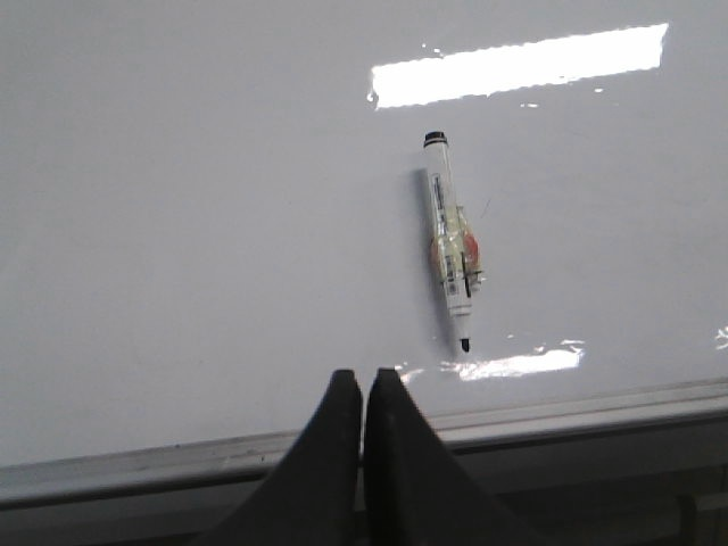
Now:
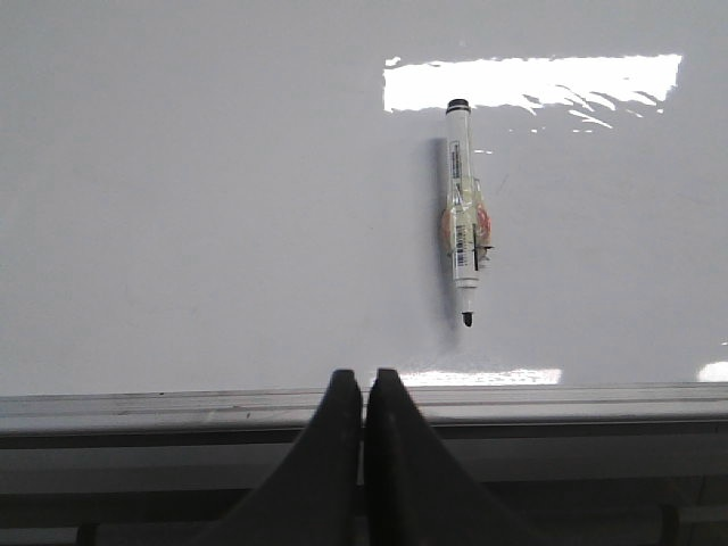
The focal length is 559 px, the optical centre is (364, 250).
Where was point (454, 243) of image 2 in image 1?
[444, 273]
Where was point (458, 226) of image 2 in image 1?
[447, 256]
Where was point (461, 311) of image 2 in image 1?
[458, 337]
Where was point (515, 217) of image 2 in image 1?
[503, 237]
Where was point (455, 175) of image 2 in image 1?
[439, 207]
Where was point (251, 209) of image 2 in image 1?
[246, 257]
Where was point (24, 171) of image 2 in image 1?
[25, 243]
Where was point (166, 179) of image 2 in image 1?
[161, 236]
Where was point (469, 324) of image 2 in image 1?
[467, 350]
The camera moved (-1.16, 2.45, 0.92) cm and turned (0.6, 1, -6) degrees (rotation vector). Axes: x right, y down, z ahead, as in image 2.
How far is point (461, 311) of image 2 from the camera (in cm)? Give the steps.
In image 1: (458, 337)
Lens distortion: small
Corrected for the turn = (458, 337) rotated by (-0.6, -1, 6) degrees = (438, 352)
Disparity in y = 352 - 311 = 41 px
Pixels from centre = 352 - 250 = 102 px
Depth = (focal length × move down - pixels from centre × move ahead) / disparity = (559 × 2.45 - 102 × 0.92) / 41 = (1369.55 - 93.84) / 41 = 1275.71 / 41 = 31.1 cm
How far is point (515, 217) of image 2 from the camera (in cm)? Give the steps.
In image 1: (503, 237)
Lens distortion: small
Corrected for the turn = (503, 237) rotated by (-0.6, -1, 6) degrees = (493, 257)
Disparity in y = 257 - 217 = 40 px
Pixels from centre = 257 - 250 = 7 px
Depth = (focal length × move down - pixels from centre × move ahead) / disparity = (559 × 2.45 - 7 × 0.92) / 40 = (1369.55 - 6.44) / 40 = 1363.11 / 40 = 34.1 cm
